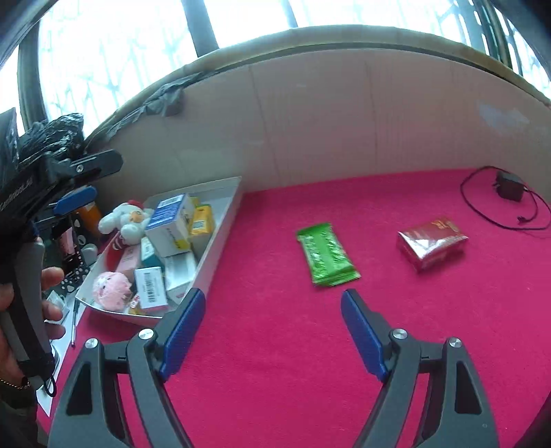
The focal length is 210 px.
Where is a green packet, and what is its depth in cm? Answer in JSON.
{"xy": [331, 268], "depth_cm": 22.0}
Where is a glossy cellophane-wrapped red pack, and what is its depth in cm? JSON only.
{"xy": [429, 243], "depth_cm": 18.8}
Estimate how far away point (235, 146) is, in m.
0.38
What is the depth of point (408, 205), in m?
0.28
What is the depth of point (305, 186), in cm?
39.9
